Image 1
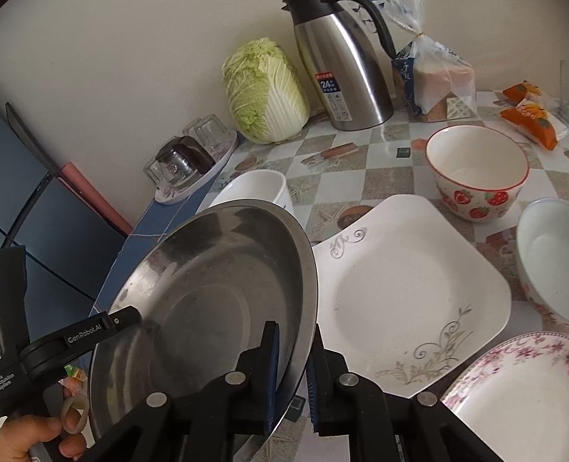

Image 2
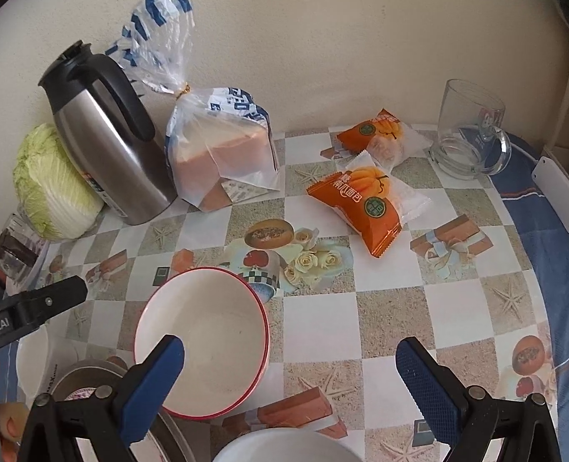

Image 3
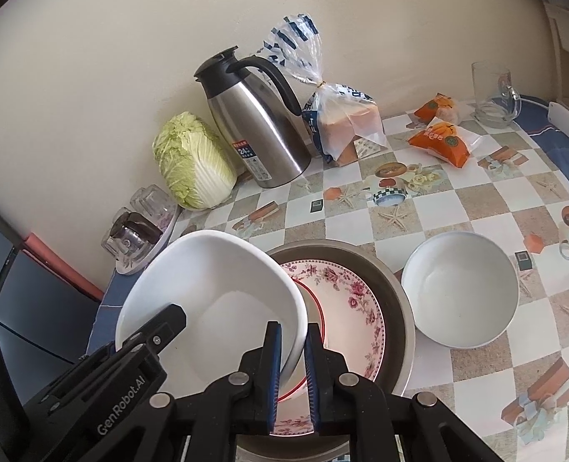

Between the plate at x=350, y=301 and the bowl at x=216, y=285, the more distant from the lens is the plate.
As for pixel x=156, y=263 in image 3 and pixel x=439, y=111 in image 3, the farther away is pixel x=439, y=111 in image 3.
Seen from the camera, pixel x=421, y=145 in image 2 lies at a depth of 0.296 metres.
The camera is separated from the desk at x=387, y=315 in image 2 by 0.201 metres.
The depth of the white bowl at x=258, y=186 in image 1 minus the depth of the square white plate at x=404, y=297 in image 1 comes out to 0.148 metres.
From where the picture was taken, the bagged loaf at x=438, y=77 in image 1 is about 0.268 metres away.
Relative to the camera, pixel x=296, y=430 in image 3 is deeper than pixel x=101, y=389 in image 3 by 0.099 metres.
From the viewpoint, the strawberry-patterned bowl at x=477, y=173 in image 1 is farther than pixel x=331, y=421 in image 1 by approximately 0.186 metres.
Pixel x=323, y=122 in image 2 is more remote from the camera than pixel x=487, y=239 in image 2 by 0.157 metres.
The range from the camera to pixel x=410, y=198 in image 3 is 0.328 metres.
